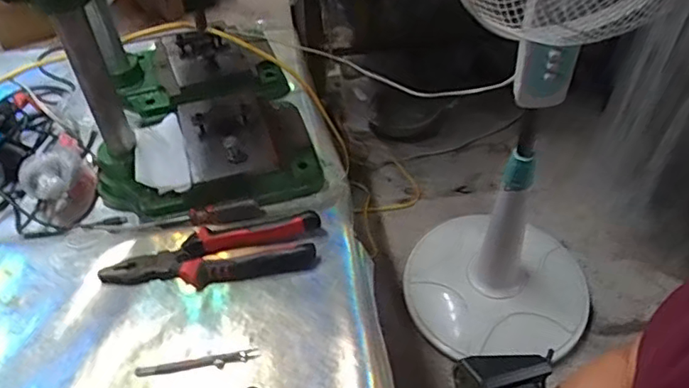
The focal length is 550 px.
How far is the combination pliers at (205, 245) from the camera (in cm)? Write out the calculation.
Edge pixels: (99, 270), (320, 226)
Real size across the line of sight ≈ 22.8 cm
Size in the image = √((320 − 99)² + (270 − 226)²) = 225 px
Distance from the camera = focal length × real size / size in the image = 550 × 22.8 / 225 = 55.7 cm
